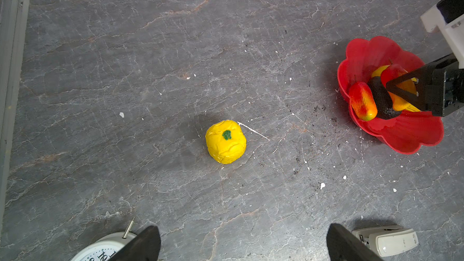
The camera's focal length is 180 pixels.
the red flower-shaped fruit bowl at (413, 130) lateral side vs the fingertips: Right.
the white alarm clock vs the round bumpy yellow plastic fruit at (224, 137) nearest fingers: The round bumpy yellow plastic fruit.
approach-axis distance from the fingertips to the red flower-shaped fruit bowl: 10.5 inches.
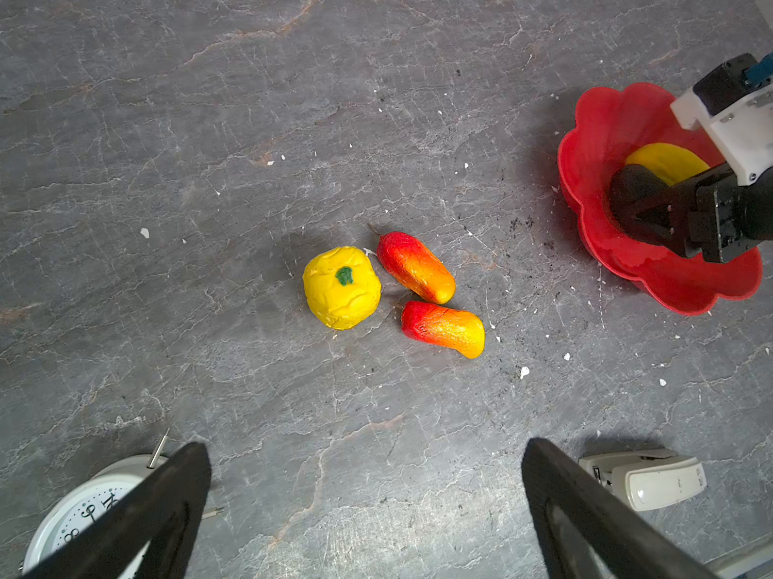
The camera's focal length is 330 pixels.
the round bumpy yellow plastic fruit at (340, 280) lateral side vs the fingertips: Left.
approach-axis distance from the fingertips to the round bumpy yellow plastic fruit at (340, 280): 6.4 inches.
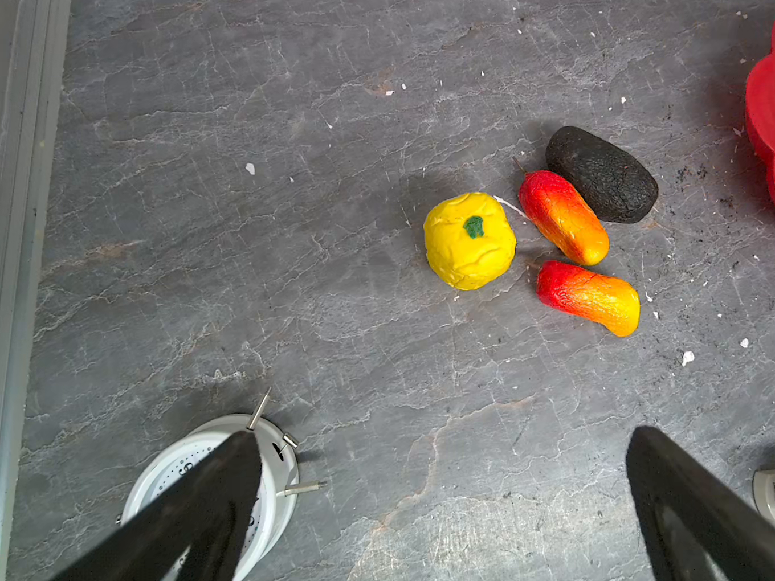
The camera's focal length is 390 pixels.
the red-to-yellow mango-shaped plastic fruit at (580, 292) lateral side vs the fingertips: Right.
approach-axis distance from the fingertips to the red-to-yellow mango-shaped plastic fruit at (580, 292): 6.6 inches.
